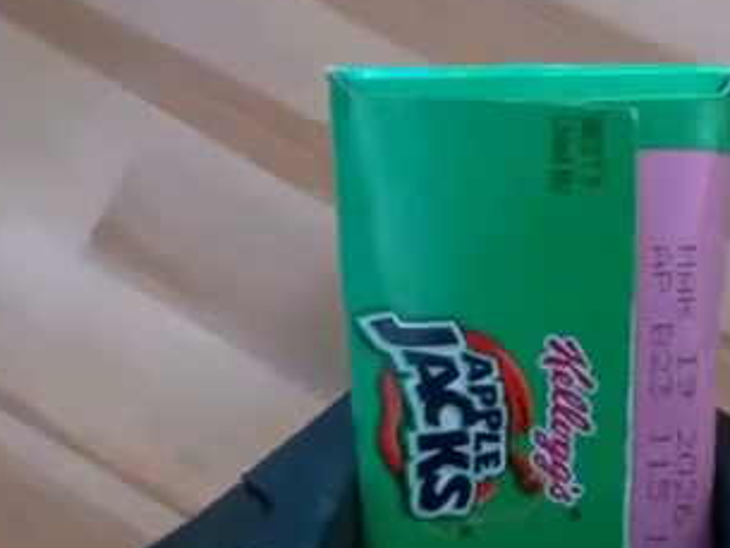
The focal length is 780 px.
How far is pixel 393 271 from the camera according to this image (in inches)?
2.94

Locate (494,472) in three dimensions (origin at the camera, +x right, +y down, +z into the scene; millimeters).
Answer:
(13, 19, 75)

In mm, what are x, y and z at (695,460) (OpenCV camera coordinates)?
(32, 18, 73)

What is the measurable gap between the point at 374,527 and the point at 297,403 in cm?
12.9

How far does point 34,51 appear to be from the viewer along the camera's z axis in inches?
8.32

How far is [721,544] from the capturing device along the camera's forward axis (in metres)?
0.071

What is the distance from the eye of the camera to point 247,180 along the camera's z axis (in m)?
0.205

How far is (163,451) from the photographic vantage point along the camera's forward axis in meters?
0.210

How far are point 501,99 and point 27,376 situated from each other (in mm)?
181

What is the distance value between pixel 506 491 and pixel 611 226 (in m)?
0.028

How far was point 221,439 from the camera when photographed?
0.208 metres

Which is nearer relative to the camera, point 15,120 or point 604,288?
point 604,288

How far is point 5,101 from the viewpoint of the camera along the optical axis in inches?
8.38

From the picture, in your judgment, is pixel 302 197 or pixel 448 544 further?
pixel 302 197

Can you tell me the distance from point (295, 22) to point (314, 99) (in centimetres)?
2.0

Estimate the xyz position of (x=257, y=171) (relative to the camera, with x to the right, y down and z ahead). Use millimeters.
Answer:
(-27, -26, 204)

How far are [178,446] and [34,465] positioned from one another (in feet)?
0.129

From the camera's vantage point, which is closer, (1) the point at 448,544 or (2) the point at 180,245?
(1) the point at 448,544

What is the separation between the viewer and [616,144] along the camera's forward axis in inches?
2.76

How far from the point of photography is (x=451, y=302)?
7.4 cm

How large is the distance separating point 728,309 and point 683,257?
5.28 inches
